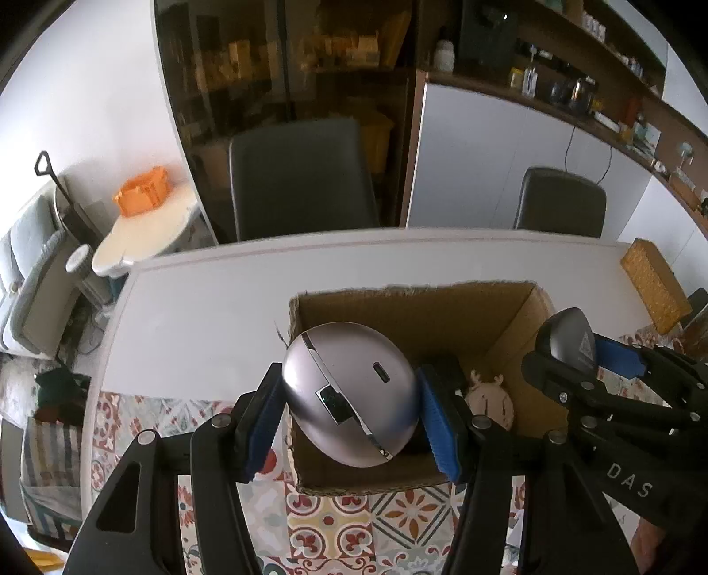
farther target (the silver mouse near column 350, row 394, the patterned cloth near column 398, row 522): the patterned cloth
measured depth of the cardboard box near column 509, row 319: 257 millimetres
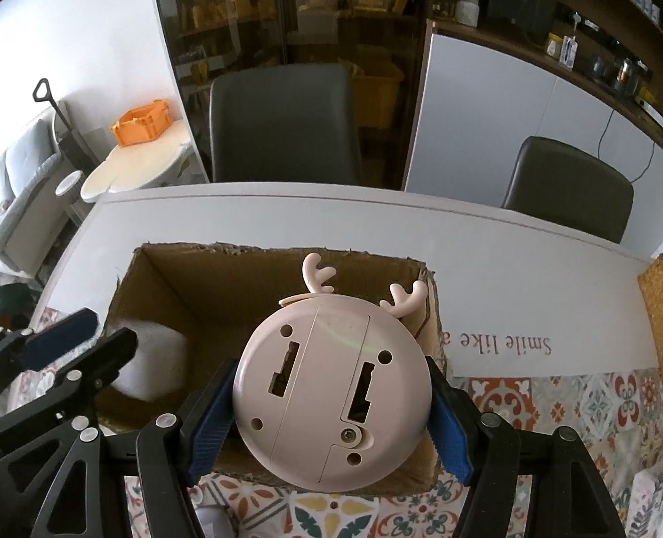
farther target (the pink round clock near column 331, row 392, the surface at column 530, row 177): the surface at column 530, row 177
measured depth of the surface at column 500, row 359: 294 millimetres
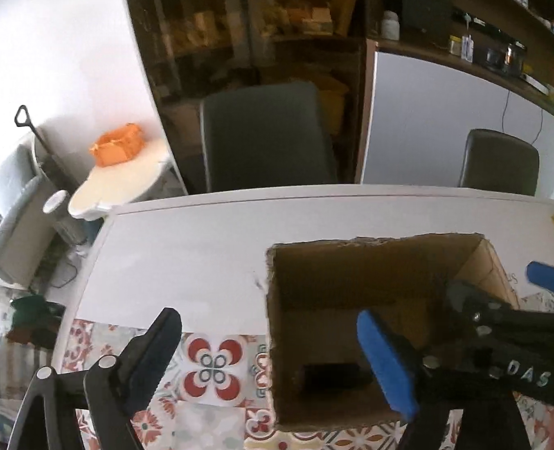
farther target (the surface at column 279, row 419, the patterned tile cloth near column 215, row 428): the patterned tile cloth near column 215, row 428
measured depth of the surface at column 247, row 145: 730 millimetres
